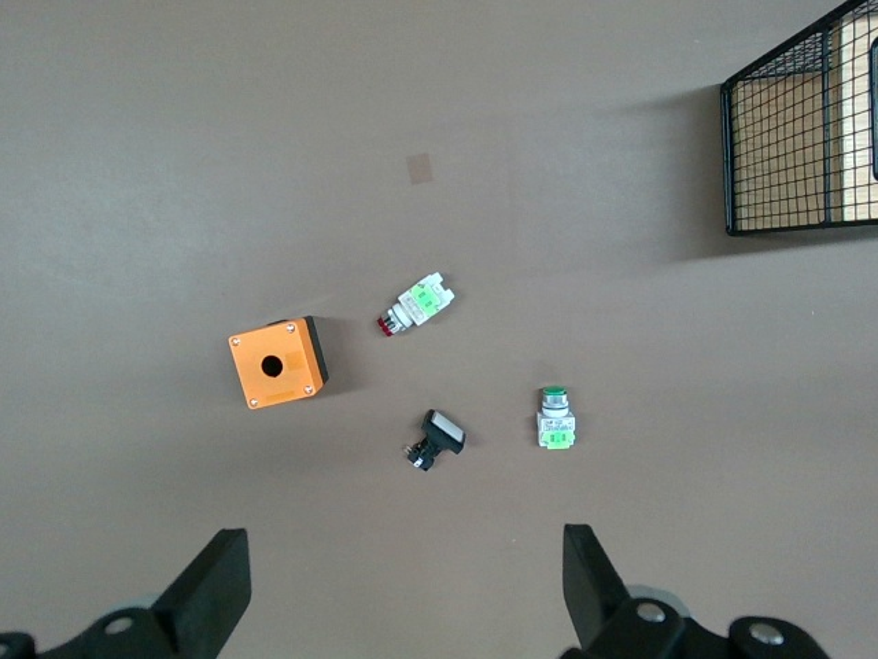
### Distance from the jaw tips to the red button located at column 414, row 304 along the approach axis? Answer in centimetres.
about 39.5 centimetres

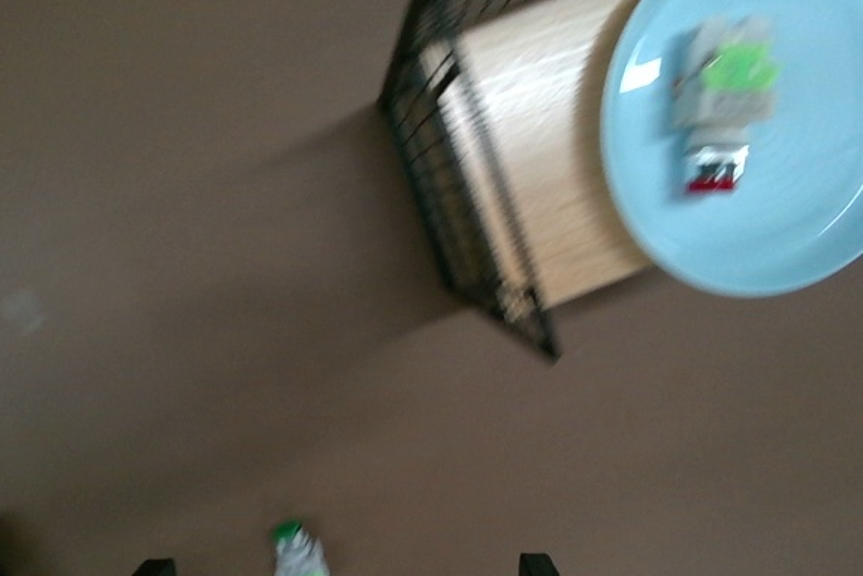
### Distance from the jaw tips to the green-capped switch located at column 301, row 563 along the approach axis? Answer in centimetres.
about 32.3 centimetres

